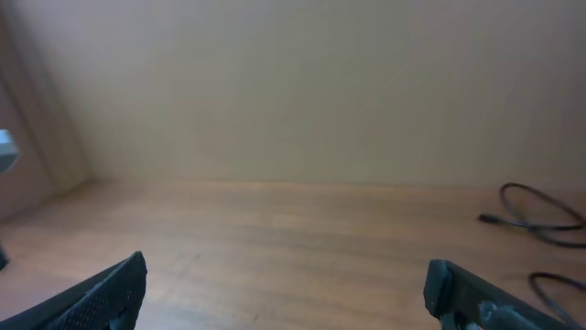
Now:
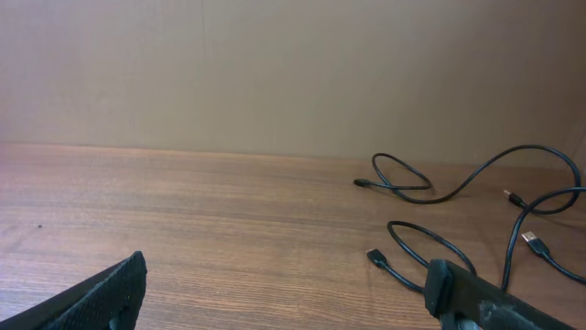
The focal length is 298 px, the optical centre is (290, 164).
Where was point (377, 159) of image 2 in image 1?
[508, 190]
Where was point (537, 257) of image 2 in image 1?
out of view
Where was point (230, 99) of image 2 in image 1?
[340, 135]
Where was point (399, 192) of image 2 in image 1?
[539, 232]
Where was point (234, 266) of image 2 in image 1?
[361, 308]
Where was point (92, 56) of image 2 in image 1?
[223, 108]
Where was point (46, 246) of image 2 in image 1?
[205, 274]
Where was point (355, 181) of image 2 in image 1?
[481, 217]
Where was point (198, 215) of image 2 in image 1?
[320, 252]
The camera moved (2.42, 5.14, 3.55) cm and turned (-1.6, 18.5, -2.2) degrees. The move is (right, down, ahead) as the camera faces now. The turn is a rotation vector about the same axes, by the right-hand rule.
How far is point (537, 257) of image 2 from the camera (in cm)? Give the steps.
In image 1: out of view, so can't triangulate
Estimated depth ≈ 37.3 cm
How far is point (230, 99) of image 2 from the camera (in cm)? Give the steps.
In image 1: (340, 135)
Lens distortion: small
Corrected for the turn = (340, 135) rotated by (1.6, -18.5, 2.2) degrees = (244, 127)
Shift in y = 127 − 99 = 28 px
Pixels from centre = 127 − 164 = -37 px
Depth = (focal length × move down − pixels from centre × move ahead) ÷ shift = (298 × 5.14 − (-37) × 3.55) ÷ 28 = (1531.72 − (-131.35)) ÷ 28 = 1663.07 ÷ 28 = 59.4 cm
